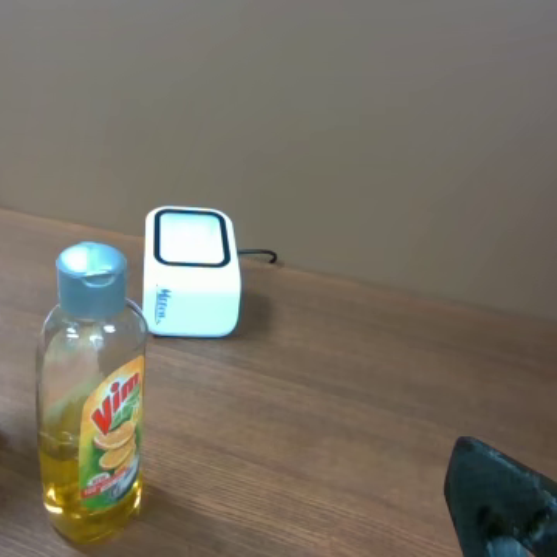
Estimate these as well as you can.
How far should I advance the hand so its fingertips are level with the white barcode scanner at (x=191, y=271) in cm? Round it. 35 cm
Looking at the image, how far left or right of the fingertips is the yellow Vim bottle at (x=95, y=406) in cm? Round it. left by 5 cm
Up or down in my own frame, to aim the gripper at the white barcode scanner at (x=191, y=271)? down
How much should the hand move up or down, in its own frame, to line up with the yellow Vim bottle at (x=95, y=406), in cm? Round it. down by 8 cm
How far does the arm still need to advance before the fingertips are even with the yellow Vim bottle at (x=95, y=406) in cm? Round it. 12 cm
